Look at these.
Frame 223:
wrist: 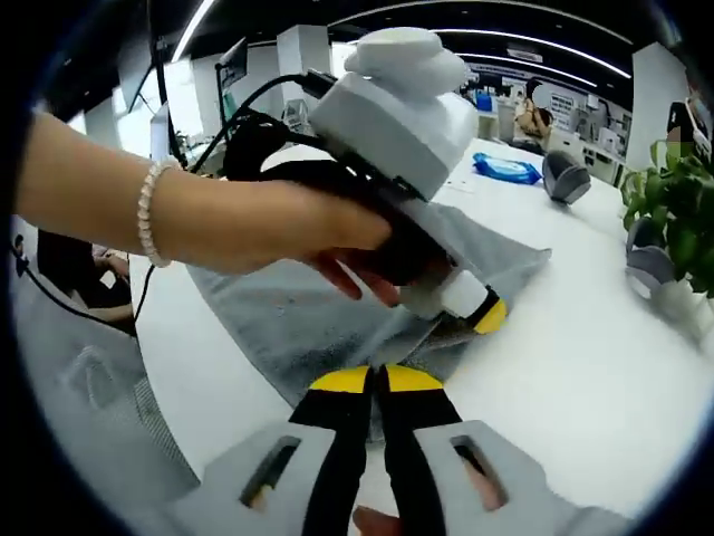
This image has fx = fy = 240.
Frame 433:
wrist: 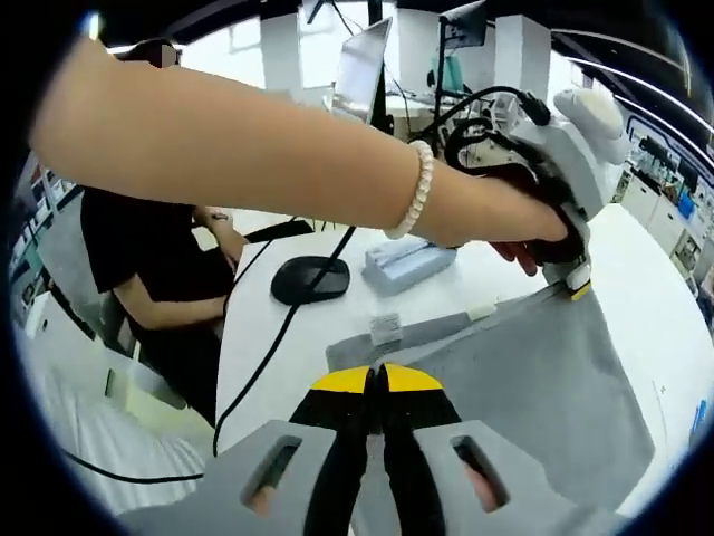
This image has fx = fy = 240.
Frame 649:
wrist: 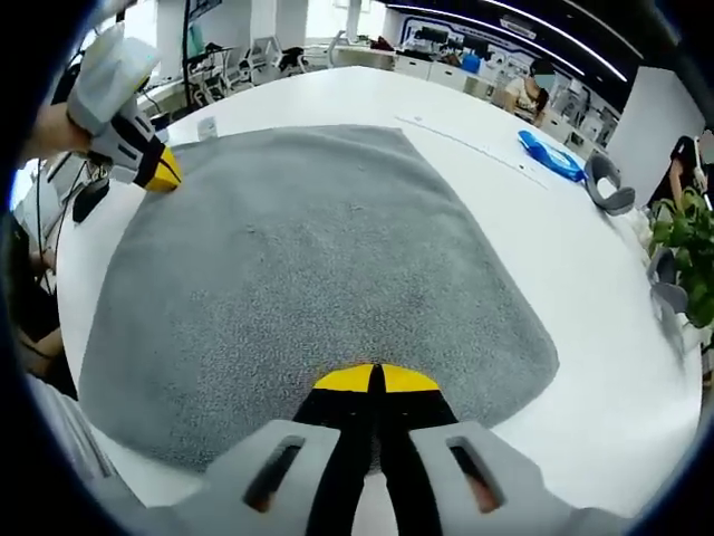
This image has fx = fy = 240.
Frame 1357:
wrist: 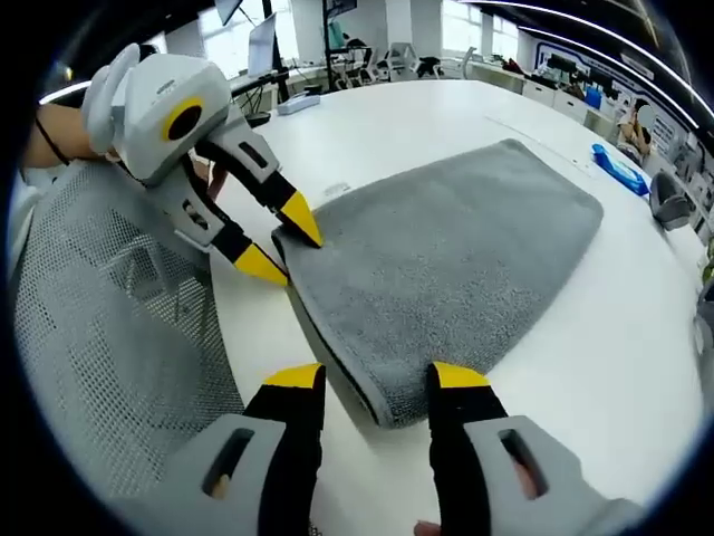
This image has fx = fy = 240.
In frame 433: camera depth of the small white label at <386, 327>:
0.21 m
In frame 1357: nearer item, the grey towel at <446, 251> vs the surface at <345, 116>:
the grey towel at <446, 251>
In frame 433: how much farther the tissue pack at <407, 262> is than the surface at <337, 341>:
0.04 m
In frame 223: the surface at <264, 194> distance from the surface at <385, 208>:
0.05 m
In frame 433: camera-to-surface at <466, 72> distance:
2.91 m
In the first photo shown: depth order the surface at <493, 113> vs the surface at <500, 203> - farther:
the surface at <493, 113>
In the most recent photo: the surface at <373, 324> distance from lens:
0.14 m
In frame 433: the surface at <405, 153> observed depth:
0.11 m
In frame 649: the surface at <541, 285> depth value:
0.17 m
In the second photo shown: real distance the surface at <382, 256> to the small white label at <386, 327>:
0.10 m
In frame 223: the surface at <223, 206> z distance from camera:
0.08 m
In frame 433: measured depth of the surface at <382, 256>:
0.29 m
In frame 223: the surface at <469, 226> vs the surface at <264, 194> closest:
the surface at <264, 194>
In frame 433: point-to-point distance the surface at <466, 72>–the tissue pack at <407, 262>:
4.56 m
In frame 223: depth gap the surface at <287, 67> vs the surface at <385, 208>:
3.06 m
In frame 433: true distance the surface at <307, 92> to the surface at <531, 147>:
4.34 m
